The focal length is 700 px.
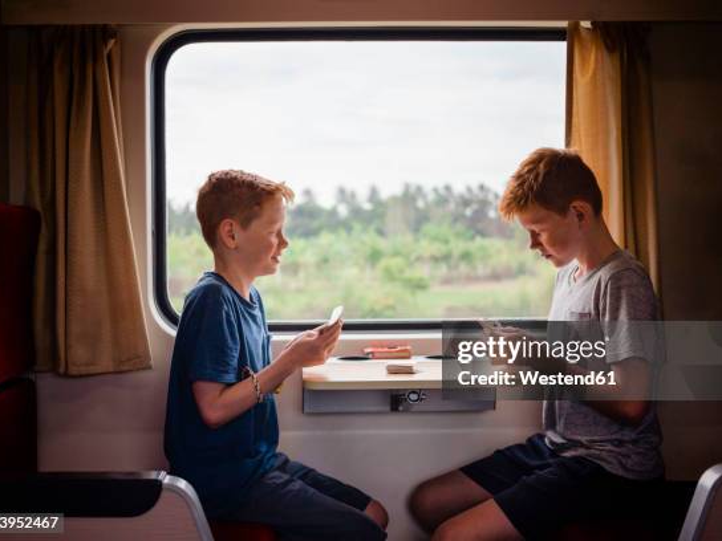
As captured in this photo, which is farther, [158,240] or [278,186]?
[158,240]

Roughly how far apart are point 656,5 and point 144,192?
2387 mm

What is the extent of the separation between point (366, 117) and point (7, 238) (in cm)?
186

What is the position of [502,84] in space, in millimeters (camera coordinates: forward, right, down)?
(3582, 720, -950)

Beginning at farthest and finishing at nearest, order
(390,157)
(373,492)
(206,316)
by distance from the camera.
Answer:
(390,157), (373,492), (206,316)

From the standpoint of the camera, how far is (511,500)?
2315 mm

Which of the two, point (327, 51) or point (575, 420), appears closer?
point (575, 420)

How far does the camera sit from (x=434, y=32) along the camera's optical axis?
3.30 meters

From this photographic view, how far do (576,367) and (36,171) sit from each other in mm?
2346

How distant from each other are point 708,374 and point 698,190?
0.84 meters

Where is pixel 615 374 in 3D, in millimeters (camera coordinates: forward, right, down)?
(2241, 811, 333)

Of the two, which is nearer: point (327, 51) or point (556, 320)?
point (556, 320)

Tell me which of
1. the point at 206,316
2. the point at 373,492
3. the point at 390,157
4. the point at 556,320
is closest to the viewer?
the point at 206,316

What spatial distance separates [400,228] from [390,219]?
84 millimetres

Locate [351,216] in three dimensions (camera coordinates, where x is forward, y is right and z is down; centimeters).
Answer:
(414, -6, -32)

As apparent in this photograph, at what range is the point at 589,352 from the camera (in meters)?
2.39

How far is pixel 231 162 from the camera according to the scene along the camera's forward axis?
3.43m

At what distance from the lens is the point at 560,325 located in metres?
2.59

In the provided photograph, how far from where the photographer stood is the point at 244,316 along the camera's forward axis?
2.41 metres

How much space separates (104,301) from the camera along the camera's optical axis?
3.03 m

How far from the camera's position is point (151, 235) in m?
3.25

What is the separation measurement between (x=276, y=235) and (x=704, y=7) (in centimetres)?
213

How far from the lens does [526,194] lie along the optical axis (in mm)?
2529
